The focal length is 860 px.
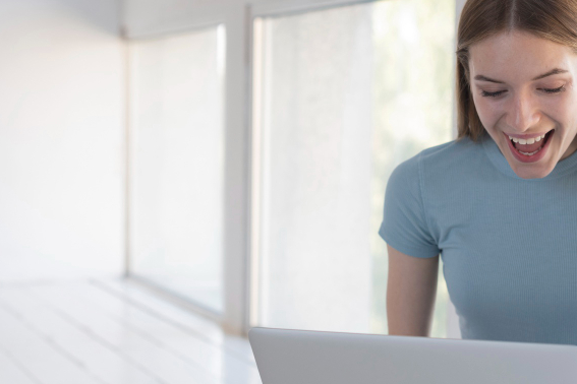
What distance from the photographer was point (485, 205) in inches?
50.2

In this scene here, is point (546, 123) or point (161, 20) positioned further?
point (161, 20)

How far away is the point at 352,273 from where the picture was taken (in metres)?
3.00

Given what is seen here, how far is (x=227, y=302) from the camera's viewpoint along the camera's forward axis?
3.68 m

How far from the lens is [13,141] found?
15.8ft

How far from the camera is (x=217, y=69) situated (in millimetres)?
3961

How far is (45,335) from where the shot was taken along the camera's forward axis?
3569 mm

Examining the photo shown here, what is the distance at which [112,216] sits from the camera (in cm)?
507

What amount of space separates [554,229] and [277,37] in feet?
7.75

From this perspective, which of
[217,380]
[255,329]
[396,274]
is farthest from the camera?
[217,380]

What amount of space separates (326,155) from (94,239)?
2.29 m

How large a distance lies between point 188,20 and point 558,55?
3.14 m

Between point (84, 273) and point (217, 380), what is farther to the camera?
point (84, 273)

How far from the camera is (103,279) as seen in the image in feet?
16.3

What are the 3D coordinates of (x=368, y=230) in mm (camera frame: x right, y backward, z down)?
(274, -2928, 130)

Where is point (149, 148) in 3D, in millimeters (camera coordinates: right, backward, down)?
(-751, -4788, -233)

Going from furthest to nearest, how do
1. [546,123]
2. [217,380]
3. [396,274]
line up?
[217,380], [396,274], [546,123]

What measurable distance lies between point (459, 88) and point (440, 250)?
0.86 ft

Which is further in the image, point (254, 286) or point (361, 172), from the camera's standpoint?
point (254, 286)

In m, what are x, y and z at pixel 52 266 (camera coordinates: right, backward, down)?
(-1.30, -4.94, 0.42)

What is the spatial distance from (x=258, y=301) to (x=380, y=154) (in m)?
1.00

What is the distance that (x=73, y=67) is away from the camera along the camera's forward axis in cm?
493

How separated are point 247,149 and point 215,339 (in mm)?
779
